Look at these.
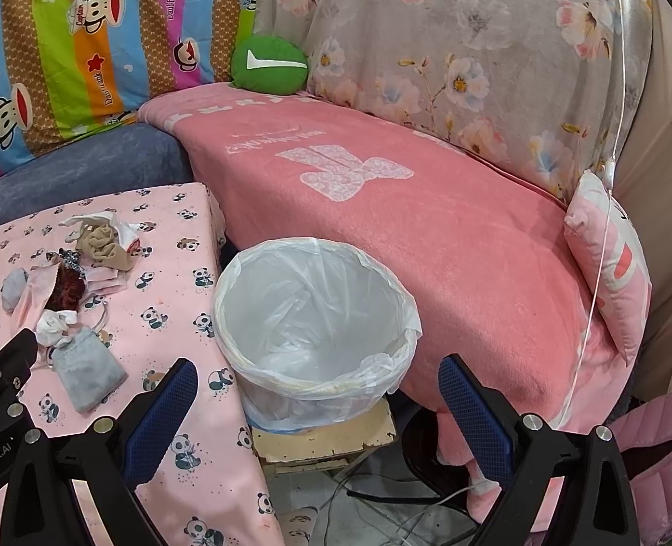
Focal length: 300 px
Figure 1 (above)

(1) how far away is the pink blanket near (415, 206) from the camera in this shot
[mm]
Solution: about 524 millimeters
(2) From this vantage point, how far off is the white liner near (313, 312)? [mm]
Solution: about 519 millimeters
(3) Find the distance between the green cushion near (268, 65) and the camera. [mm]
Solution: about 1028 millimeters
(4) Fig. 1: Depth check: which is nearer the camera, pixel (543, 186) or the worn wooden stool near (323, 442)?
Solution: the worn wooden stool near (323, 442)
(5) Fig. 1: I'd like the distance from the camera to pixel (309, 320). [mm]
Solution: about 532 millimeters
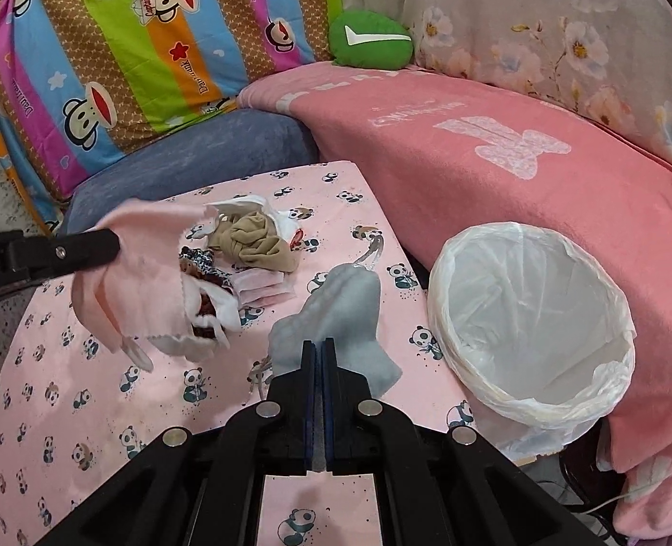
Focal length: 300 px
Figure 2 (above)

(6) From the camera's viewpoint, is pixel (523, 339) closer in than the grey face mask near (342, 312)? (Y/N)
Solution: N
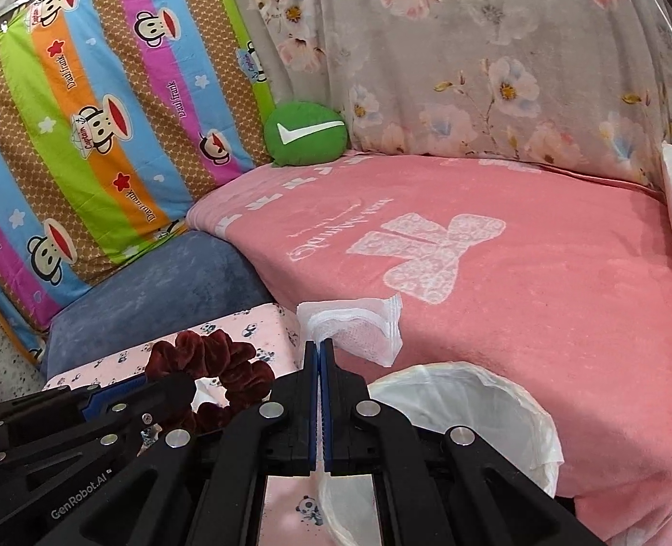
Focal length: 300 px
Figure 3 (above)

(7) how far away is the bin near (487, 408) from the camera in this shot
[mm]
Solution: about 310 millimeters
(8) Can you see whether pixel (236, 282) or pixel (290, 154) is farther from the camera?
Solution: pixel (290, 154)
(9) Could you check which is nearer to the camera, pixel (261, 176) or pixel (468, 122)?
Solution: pixel (468, 122)
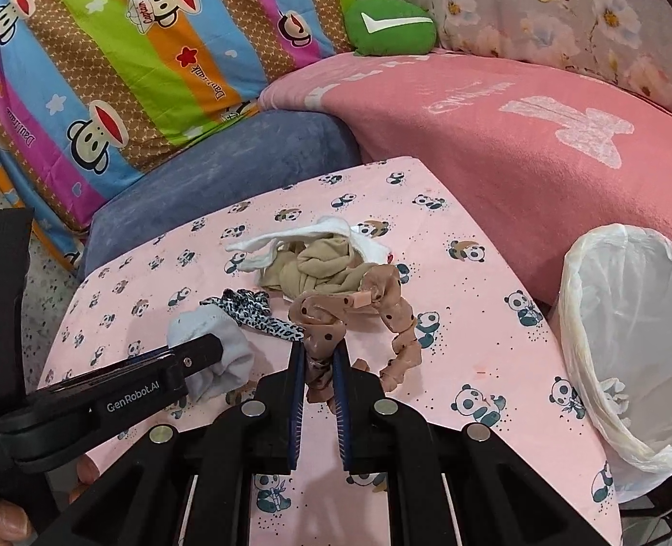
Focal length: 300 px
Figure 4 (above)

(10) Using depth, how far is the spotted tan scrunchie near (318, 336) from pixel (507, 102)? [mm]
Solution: about 508 millimeters
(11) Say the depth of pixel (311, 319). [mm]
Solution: about 123 millimeters
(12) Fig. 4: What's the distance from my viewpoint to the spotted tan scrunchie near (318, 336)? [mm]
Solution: about 119 millimeters
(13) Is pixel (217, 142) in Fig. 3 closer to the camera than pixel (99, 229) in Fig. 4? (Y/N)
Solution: N
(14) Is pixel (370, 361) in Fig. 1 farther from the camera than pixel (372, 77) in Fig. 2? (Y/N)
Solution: N
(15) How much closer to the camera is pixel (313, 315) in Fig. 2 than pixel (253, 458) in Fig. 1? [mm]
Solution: 80 millimeters
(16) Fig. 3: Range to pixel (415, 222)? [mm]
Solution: about 564 millimeters
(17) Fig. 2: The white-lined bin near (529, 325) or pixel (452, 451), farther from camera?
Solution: the white-lined bin near (529, 325)
